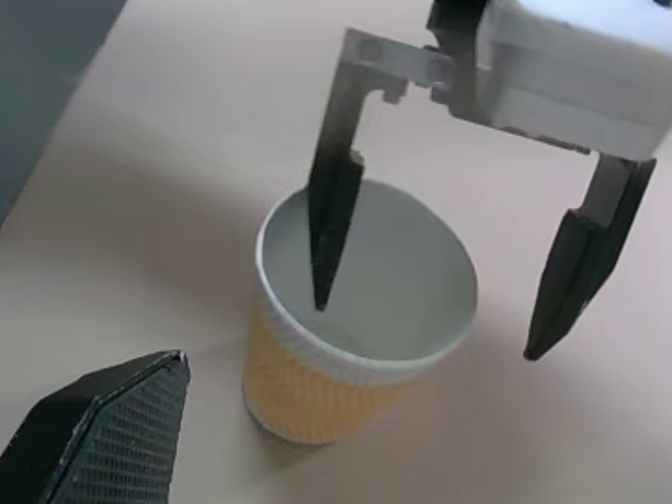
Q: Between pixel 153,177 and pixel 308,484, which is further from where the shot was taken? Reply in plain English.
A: For pixel 308,484 versus pixel 153,177, the deeper object is pixel 153,177.
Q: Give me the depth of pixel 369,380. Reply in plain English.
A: Looking through the camera, pixel 369,380 is about 21.7 cm away.
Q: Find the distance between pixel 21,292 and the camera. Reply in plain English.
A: The distance from the camera to pixel 21,292 comes out to 28.9 cm.
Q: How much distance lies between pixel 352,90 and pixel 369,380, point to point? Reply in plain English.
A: The straight-line distance between pixel 352,90 and pixel 369,380 is 8.3 cm.
